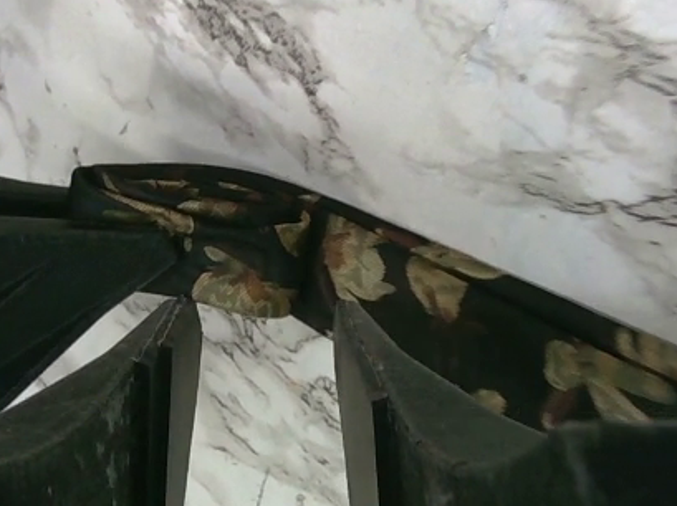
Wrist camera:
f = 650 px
1. How far is the fabric seen at (273, 248) from where the fingertips are in m?
Roughly 0.051 m.
